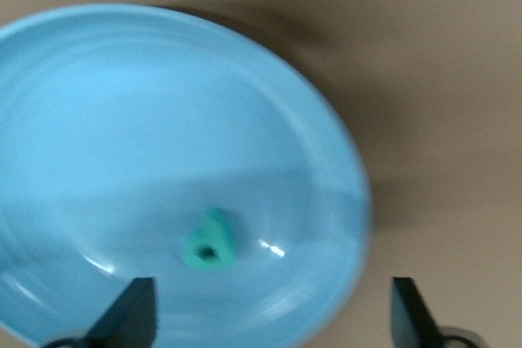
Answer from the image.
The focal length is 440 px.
**Is the gap between the fingertips and the blue plate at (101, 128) smaller than 2 in?
A) No
B) Yes**
A

